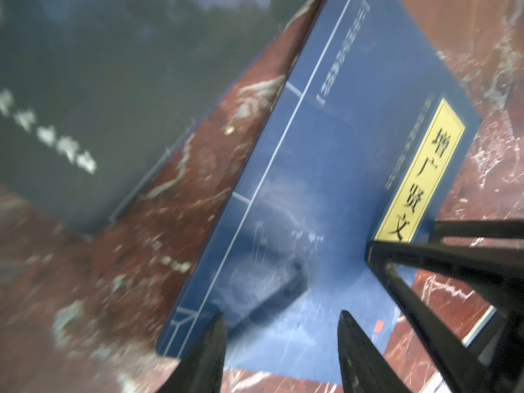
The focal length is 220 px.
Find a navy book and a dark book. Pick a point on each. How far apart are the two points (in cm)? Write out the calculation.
Navy book: at (325, 170), depth ~ 11.0 cm
Dark book: at (52, 102), depth ~ 7.2 cm
Difference in the image plane ~ 9.9 cm
Depth difference = 11.0 - 7.2 = 3.8 cm
Distance = sqrt(difference in the image plane**2 + depth difference**2) = sqrt(9.9**2 + 3.8**2) = 10.6 cm
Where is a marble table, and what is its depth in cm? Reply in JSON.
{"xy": [171, 204], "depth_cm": 9.1}
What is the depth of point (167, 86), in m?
0.084
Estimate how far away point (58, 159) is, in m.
0.075
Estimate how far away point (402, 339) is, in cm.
17.1
